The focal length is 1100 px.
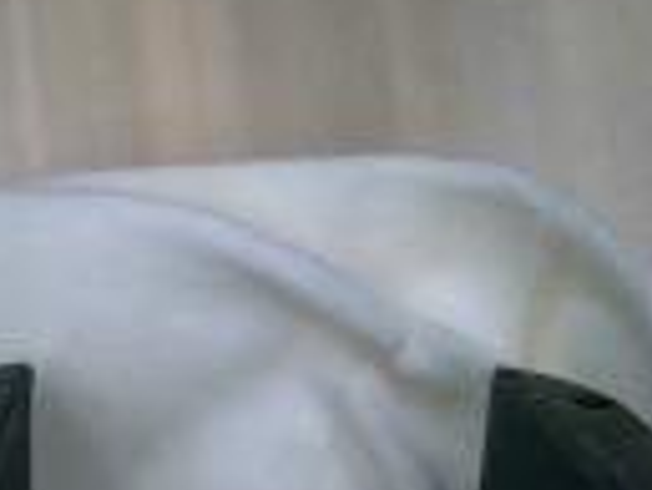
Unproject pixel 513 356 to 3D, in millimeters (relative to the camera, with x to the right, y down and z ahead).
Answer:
(18, 11, 114)

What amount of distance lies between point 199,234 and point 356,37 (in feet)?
0.161

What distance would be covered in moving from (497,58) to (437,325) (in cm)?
5.2

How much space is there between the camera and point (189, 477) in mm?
103

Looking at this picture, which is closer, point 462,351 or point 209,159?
point 462,351

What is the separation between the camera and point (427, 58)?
0.151 m

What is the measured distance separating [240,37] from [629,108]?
51 mm

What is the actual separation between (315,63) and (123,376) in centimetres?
5.9

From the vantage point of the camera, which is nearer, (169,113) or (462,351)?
(462,351)

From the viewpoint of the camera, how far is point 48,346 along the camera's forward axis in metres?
0.109

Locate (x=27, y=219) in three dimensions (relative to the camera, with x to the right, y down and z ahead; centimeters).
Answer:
(-3.2, -0.3, 11.7)

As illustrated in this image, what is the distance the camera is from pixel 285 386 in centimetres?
10.8

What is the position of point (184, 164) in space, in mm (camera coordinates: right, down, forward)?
(-18, -10, 142)

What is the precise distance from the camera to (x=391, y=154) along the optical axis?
142mm

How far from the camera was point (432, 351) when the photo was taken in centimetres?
10.9

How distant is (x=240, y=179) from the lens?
0.452 feet

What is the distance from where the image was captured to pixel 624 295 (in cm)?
11.9

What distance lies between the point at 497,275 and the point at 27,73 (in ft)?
0.221

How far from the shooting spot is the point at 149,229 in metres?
0.113

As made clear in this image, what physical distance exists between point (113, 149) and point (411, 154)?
37mm
